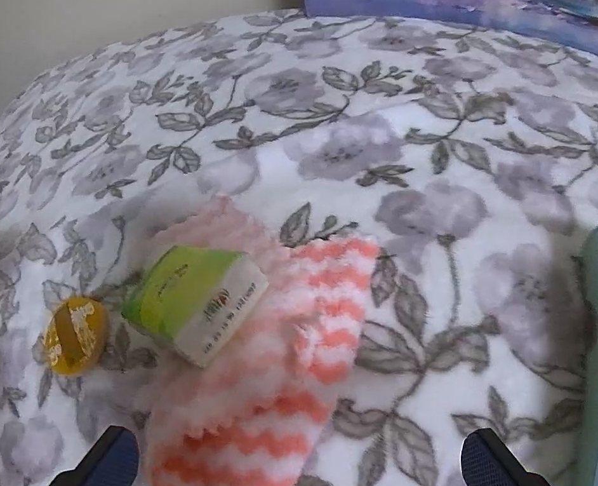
Camera distance of the shallow teal-rimmed box at pixel (591, 377)?
14.5 centimeters.
Camera distance of the floral blanket at pixel (416, 133)?
26.7 centimeters.
Camera distance of the green-and-white tissue pack at pixel (195, 302)?
14.3 centimeters.
Camera distance of the pink-and-white striped cloth at pixel (263, 402)?
14.8 centimeters.
Camera distance of pixel (522, 117)?
26.2 centimeters.
Camera distance of pixel (445, 276)?
20.2 centimeters.
